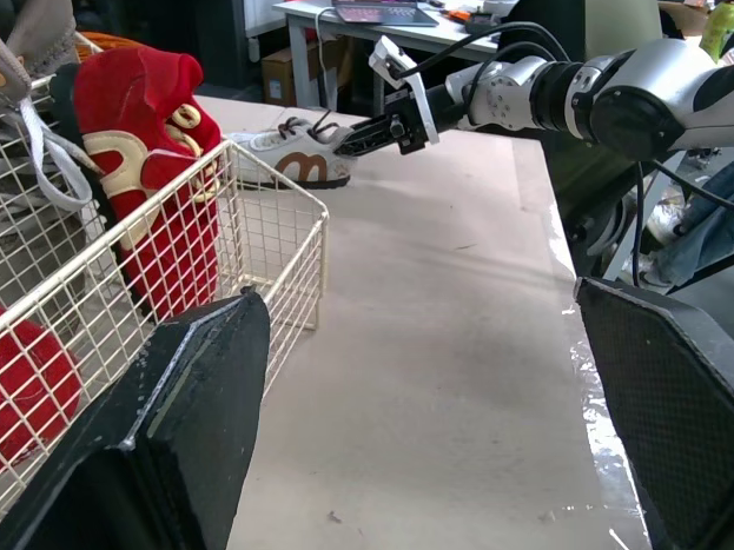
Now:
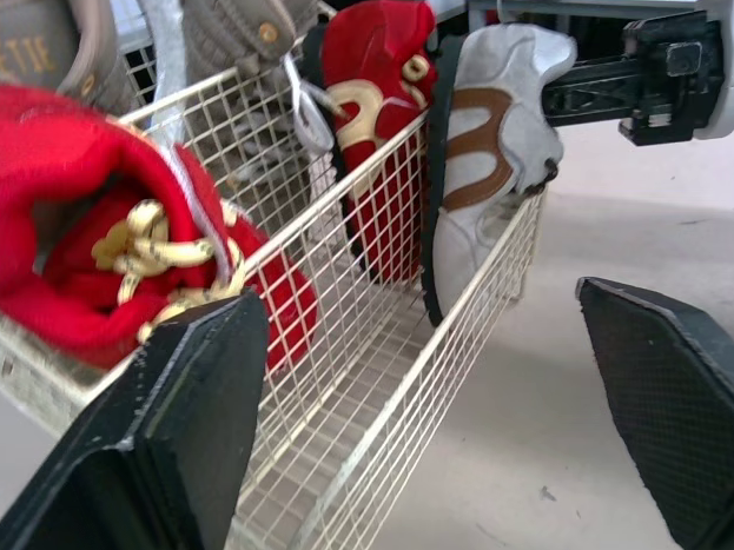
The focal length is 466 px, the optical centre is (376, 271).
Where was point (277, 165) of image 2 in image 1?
[30, 214]
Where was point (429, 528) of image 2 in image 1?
out of view
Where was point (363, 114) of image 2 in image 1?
[127, 164]
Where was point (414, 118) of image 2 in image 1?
[189, 165]
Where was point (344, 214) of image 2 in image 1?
[119, 261]
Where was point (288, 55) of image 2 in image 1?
[26, 101]
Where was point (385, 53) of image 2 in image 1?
[146, 104]
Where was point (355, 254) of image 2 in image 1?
[134, 298]
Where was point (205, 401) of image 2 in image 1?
on the gripper
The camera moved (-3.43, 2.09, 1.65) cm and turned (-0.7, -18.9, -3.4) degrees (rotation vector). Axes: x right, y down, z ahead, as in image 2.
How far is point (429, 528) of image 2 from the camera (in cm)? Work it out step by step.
Match in image 1: out of view, so can't triangulate
Depth ~ 22.5 cm
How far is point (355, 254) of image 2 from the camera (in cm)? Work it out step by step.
Match in image 1: (134, 298)
Lens distortion: small
Corrected for the turn = (134, 298) rotated by (0.7, 18.9, 3.4) degrees = (305, 281)
Disparity in x = 305 - 355 = -50 px
Pixels from centre = 305 - 376 = -71 px
Depth = (focal length * move right - pixels from centre * move ahead) / disparity = (466 * (-3.43) - (-71) * 1.65) / (-50) = (-1598.38 - (-117.15)) / (-50) = -1481.23 / (-50) = 29.6 cm
